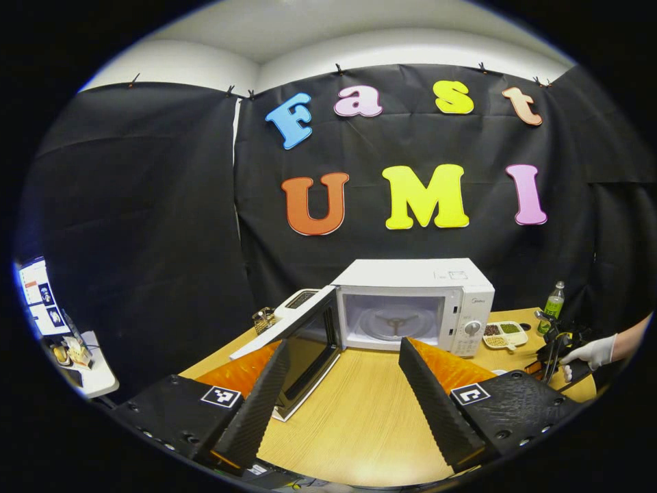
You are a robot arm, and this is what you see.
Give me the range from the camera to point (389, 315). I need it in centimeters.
65.8 cm, roughly.
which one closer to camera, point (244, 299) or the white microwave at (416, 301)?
The white microwave at (416, 301) is closer.
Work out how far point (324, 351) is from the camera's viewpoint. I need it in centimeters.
Its depth is about 52.1 cm.
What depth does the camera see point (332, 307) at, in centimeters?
That's 52.2 cm.
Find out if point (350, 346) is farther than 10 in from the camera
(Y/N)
Y.
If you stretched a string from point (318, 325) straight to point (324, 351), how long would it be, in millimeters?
About 121 mm, straight-line.
